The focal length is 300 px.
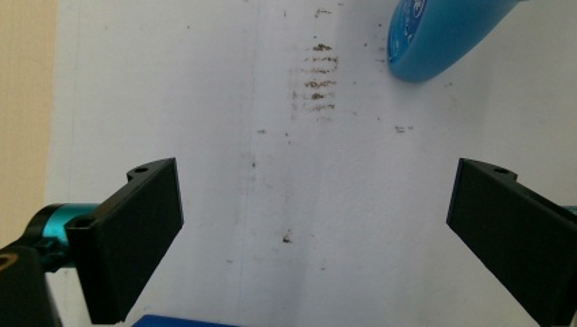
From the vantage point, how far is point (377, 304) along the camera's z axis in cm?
26.7

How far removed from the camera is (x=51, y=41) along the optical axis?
304mm

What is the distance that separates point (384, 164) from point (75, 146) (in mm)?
298

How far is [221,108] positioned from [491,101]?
0.245 m

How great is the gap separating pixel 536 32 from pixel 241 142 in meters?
0.280

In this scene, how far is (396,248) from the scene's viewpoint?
26.6 centimetres

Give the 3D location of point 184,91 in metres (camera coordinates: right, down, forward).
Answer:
(-0.099, -0.068, 0.281)

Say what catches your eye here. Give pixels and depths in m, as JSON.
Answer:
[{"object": "smudged sheet", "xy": [204, 102], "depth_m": 0.279}]

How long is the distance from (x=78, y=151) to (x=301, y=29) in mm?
247

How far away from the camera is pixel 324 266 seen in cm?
27.0

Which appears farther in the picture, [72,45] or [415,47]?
[72,45]

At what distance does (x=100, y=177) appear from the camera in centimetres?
28.6

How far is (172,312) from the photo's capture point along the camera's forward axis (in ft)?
0.919

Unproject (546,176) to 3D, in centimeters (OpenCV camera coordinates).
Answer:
(22.6, 1.2, 25.7)

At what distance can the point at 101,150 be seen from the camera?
11.28 inches

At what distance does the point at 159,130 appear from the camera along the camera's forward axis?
282 mm

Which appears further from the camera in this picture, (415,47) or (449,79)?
(449,79)
